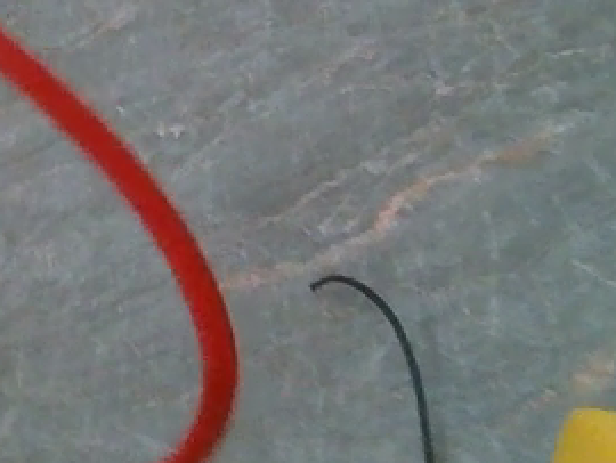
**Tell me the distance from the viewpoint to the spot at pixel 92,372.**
46.3 cm

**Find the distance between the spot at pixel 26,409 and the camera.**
47.8 cm

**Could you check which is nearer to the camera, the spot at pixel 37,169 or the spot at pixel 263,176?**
The spot at pixel 263,176

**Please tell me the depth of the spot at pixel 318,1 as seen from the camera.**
50.1 cm

